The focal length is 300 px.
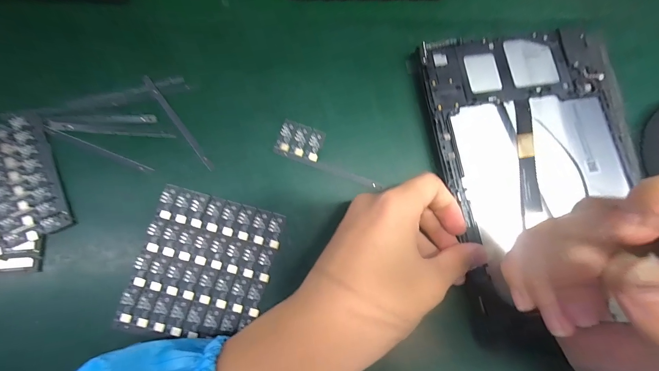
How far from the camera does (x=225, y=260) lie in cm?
22.8

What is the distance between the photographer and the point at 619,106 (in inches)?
10.14

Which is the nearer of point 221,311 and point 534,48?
point 221,311

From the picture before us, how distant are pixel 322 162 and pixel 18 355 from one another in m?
0.59

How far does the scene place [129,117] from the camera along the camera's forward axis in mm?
243

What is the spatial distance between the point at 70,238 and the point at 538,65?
1.306ft

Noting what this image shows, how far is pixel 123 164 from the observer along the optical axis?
235 mm

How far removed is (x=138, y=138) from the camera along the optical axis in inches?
9.40

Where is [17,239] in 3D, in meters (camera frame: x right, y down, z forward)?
(-0.223, 0.038, 0.218)

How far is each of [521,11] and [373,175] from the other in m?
0.23

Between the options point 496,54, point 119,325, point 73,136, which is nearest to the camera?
point 119,325

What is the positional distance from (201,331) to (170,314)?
25 mm

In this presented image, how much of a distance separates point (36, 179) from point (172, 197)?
0.10 metres

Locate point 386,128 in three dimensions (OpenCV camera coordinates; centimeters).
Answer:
(4.7, -4.7, 25.2)

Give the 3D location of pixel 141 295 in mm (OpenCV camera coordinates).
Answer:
(-135, 79, 218)

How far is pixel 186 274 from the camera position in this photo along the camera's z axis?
223mm

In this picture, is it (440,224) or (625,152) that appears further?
(625,152)

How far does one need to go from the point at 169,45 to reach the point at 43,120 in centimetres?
11.3

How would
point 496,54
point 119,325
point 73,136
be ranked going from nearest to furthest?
point 119,325 < point 73,136 < point 496,54

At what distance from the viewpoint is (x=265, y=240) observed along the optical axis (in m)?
0.23

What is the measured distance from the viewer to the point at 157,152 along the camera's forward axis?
0.24 m

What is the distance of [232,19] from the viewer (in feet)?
0.91

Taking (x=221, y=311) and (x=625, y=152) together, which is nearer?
(x=221, y=311)
